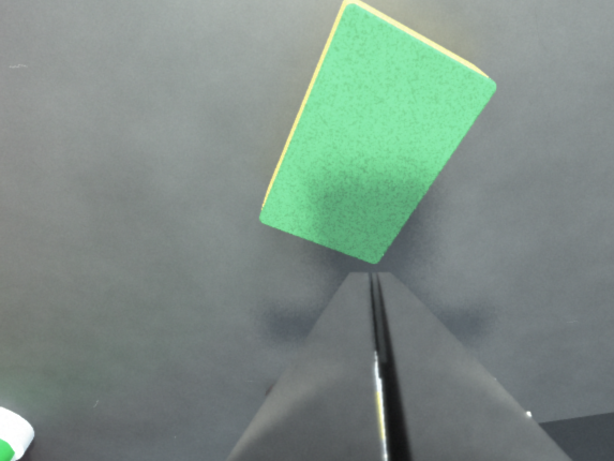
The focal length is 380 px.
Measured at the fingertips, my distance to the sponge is nine centimetres.
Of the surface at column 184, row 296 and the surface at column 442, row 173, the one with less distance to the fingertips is the surface at column 442, row 173.
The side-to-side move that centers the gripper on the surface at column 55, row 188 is eighteen centimetres to the left.
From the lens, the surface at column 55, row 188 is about twenty-three centimetres away.
